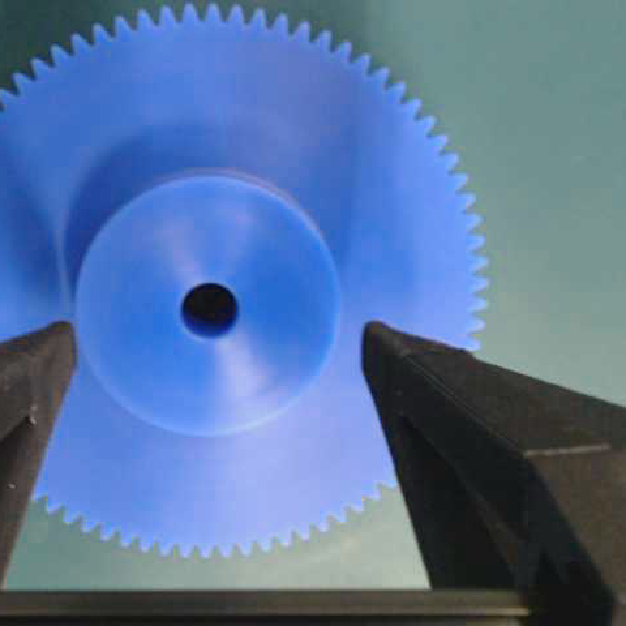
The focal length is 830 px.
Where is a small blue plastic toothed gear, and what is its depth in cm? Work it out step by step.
Position in the image: (206, 189)
Edge pixels: (52, 64), (375, 497)
Span in the image = √((375 − 52)² + (497 − 64)²) = 540 px
True span ≈ 11.6 cm
Depth = focal length × true span ÷ span in the image = 830 × 11.6 ÷ 540 = 17.8 cm
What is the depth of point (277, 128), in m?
0.165
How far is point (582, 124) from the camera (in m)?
0.199
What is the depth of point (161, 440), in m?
0.179
